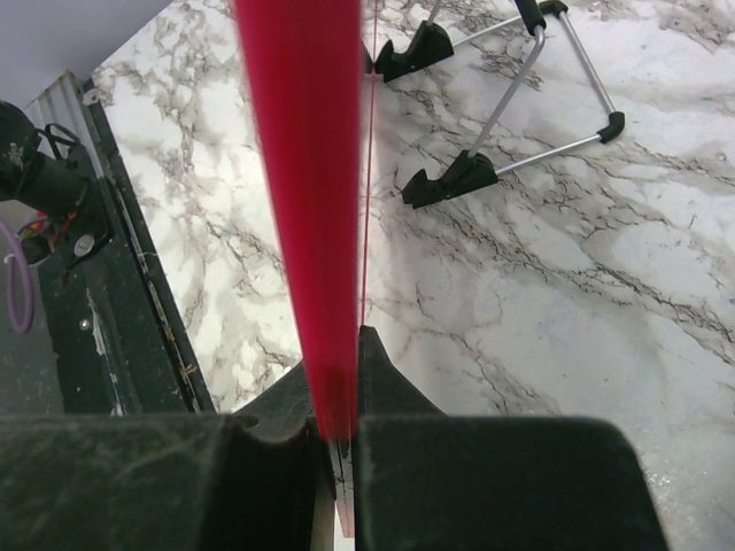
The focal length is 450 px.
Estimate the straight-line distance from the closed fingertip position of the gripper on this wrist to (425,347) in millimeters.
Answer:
187

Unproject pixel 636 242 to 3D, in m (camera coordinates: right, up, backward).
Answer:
(0.177, 0.023, -0.297)

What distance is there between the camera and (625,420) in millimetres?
264

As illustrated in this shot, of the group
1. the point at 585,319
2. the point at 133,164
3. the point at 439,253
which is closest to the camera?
the point at 585,319

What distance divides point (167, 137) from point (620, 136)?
48.7 cm

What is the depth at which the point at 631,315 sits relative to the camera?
0.283m

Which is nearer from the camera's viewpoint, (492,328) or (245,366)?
(492,328)

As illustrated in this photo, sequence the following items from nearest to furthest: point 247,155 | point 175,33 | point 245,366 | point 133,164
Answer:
point 245,366
point 247,155
point 133,164
point 175,33

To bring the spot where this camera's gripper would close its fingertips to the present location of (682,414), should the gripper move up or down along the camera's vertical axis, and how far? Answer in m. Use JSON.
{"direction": "down", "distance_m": 0.059}

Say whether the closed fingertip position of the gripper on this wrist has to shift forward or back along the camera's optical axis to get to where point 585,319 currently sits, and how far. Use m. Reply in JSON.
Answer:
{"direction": "forward", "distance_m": 0.143}

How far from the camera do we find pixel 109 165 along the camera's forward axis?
570 millimetres

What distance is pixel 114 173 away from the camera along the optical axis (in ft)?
1.837

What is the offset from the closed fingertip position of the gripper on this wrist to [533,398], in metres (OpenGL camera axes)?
(0.110, -0.058, -0.138)

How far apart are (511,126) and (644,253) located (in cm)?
14.5

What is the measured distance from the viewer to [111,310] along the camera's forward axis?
0.465 metres

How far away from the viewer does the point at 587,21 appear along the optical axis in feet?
1.230

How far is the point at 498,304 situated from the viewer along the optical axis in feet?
1.042

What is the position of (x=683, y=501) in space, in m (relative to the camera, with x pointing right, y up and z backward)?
(0.169, -0.121, -0.241)

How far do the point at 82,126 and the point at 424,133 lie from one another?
516mm

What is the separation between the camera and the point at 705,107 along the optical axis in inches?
12.28

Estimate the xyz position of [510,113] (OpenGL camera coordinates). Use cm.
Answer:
(11.6, 13.6, -37.1)

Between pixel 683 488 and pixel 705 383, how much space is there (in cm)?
5.9

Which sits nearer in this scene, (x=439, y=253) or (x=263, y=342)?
(x=439, y=253)

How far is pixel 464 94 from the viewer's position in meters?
0.396

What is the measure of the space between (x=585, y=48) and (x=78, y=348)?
1.816ft

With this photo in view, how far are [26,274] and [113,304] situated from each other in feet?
0.503
